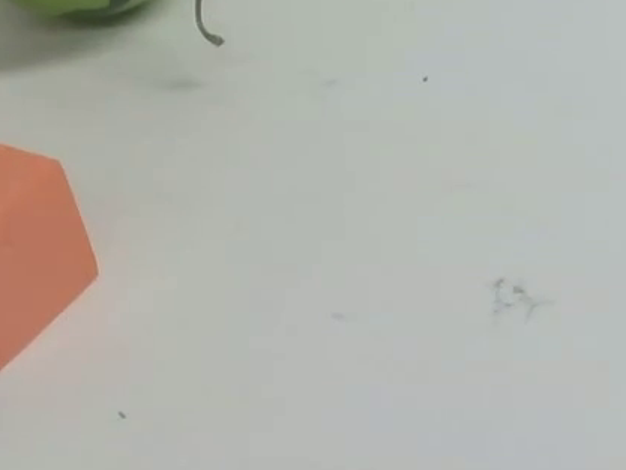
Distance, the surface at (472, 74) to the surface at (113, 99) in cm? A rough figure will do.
10 centimeters
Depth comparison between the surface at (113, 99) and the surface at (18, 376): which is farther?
The surface at (113, 99)
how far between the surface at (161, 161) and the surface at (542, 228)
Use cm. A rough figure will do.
10 centimeters
